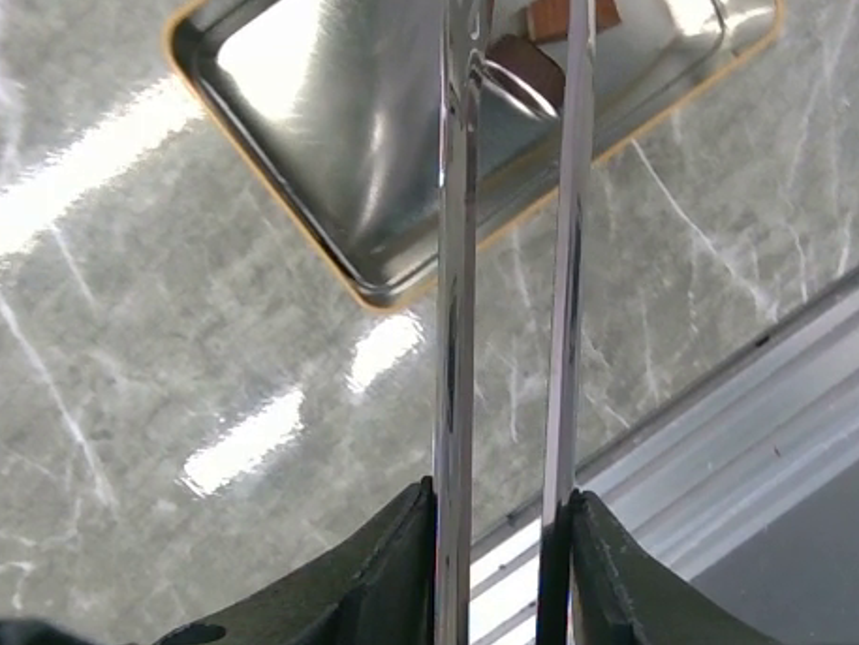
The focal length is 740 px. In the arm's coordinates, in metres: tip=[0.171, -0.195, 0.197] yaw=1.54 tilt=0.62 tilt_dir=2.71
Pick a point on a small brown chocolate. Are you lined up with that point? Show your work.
Small brown chocolate: at (549, 10)
Spot straight below the gripper: (408, 325)
Offset right in the image ≈ 0.056 m
Offset up in the image ≈ 0.124 m
Image right, in the arm's axes = (cos(yaw), sin(yaw)) = (cos(1.54), sin(1.54)) = (0.031, 1.000)
Image up, in the arm's axes = (-sin(yaw), cos(yaw)) = (-1.000, 0.031)
Move = offset right · image right + offset up · image up = 0.056 · (0.031, 1.000) + 0.124 · (-1.000, 0.031) = (-0.122, 0.060) m
Target = tip + move = (0.171, -0.195) + (-0.122, 0.060) = (0.049, -0.135) m
Distance to move = √((-0.122)² + 0.060²) = 0.136 m
Lined up (within 0.02 m)? 0.136 ≥ 0.02, so no
